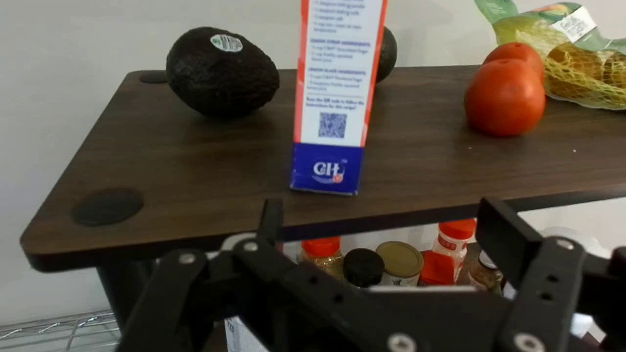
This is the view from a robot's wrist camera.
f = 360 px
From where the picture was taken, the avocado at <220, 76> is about 10 inches away.
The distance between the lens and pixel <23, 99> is 19 inches.
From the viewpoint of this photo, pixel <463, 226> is 21 inches away.
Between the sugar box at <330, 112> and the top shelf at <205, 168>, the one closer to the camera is the sugar box.
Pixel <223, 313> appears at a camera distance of 5 inches.
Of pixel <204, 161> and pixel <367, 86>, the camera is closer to pixel <367, 86>.
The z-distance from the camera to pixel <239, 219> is 7 inches.
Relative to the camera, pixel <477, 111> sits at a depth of 11 inches.
